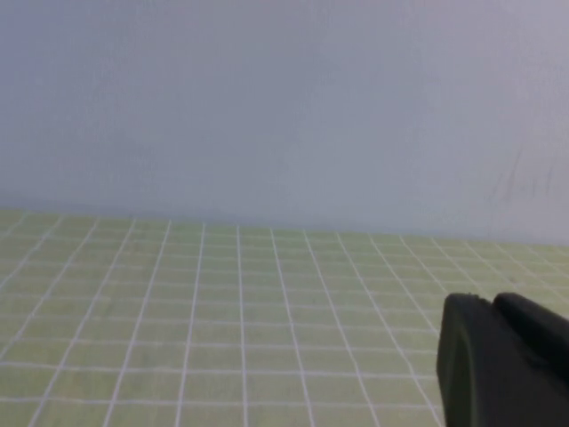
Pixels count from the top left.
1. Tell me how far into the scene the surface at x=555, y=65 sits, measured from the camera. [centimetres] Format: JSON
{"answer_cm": 73.7}
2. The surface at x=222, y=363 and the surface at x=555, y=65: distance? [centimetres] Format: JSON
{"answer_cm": 60.5}
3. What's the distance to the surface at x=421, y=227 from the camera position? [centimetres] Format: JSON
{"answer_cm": 83.0}
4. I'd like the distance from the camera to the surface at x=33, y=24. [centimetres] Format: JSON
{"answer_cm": 67.7}
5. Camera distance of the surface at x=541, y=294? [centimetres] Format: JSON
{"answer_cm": 66.0}
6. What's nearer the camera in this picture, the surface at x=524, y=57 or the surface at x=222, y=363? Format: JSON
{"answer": "surface at x=222, y=363"}
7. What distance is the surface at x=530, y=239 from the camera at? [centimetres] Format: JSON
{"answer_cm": 84.5}
